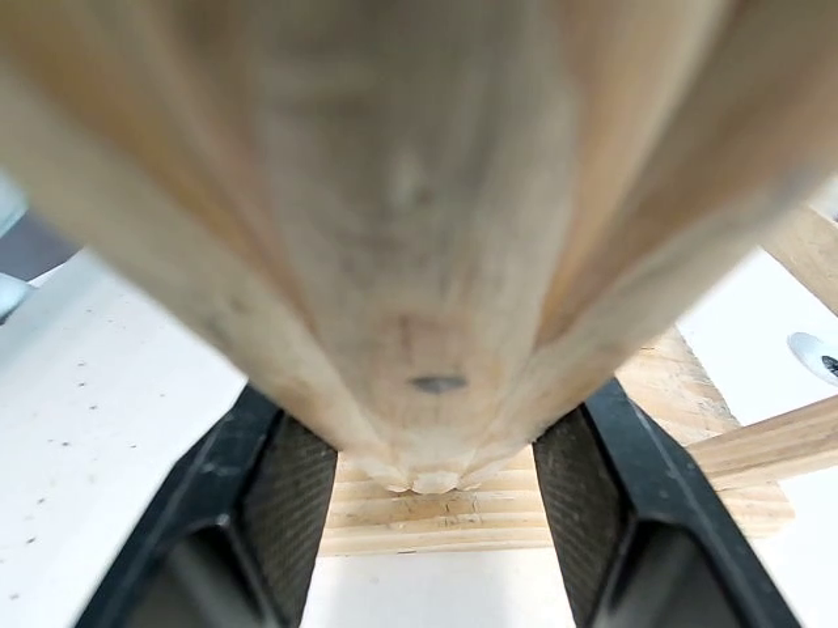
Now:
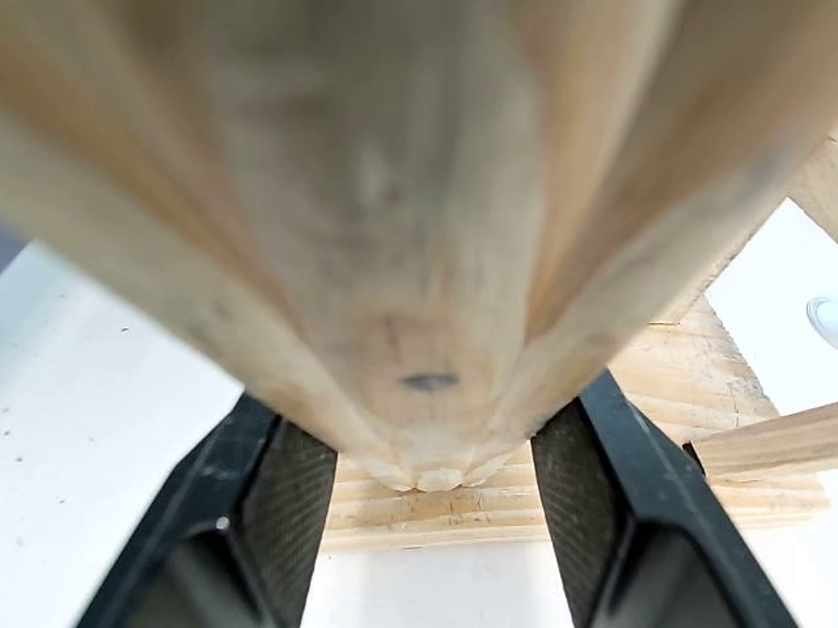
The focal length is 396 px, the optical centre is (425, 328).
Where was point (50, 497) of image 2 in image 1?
[120, 449]
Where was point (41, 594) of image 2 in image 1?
[105, 535]
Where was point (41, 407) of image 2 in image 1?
[115, 372]
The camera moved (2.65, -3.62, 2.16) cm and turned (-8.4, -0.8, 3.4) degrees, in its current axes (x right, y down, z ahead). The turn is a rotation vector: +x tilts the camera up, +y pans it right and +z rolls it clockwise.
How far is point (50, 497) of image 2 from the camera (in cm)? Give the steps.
Same point in image 1: (120, 449)
Lens distortion: small
Corrected for the turn = (120, 449) rotated by (8.4, 0.8, -3.4) degrees = (145, 404)
Disparity in x = 145 - 50 = 95 px
Pixels from centre = 145 - 425 = -280 px
Depth = (focal length * move right - pixels from centre * move ahead) / disparity = (396 * 2.65 - (-280) * 2.16) / 95 = (1049.4 - (-604.8)) / 95 = 1654.2 / 95 = 17.4 cm
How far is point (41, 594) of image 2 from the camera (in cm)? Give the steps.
Same point in image 1: (105, 535)
Lens distortion: too large to triangulate
Depth by eye: about 14.8 cm
